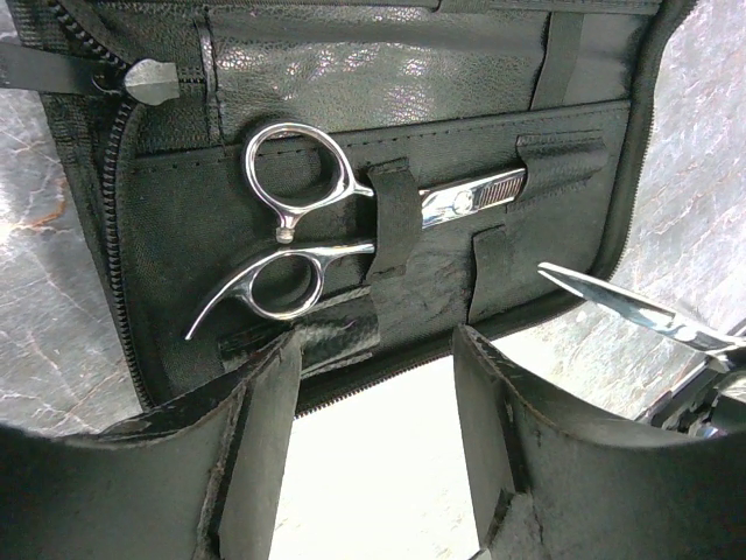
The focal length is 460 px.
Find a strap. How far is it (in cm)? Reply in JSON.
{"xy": [398, 195], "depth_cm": 14.9}
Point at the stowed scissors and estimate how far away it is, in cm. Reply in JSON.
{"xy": [459, 198], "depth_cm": 16.2}
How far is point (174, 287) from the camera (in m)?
0.13
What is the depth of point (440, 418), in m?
0.22
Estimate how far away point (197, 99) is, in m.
0.11
